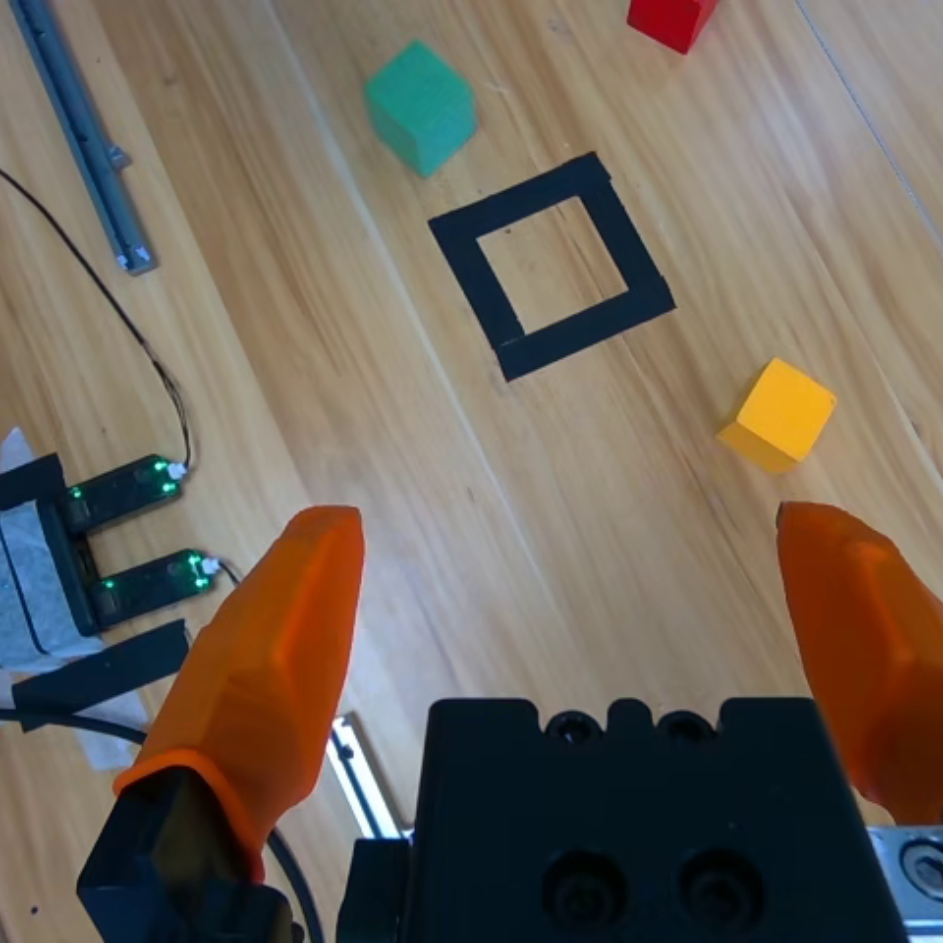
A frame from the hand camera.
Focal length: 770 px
<question>With zero at the image's left edge, would a horizontal ruler reading at the teal-green cube at (421, 107) exceed one at the yellow cube at (788, 407)?</question>
<answer>no</answer>
<question>Which side of the teal-green cube at (421, 107), left or right, should a spoon go if it must sit between the teal-green cube at (421, 107) and the black tape square at (584, 177) in the picture?</question>
<answer>right</answer>
<question>If the items were listed from top to bottom as they appear in the image, would the black tape square at (584, 177) come before the yellow cube at (788, 407)?</question>
<answer>yes</answer>
<question>Suppose the right arm holds the yellow cube at (788, 407) and the left arm holds the black tape square at (584, 177), each across its width. Which arm has its fingers farther apart, left arm or right arm?</question>
<answer>left arm</answer>
<question>To get the yellow cube at (788, 407) sliding away from the black tape square at (584, 177), which side of it do I hit, left or right, camera view?</question>
<answer>left</answer>
<question>Which is less likely to get stuck when fed through a small hole, the black tape square at (584, 177) or the yellow cube at (788, 407)?</question>
<answer>the yellow cube</answer>
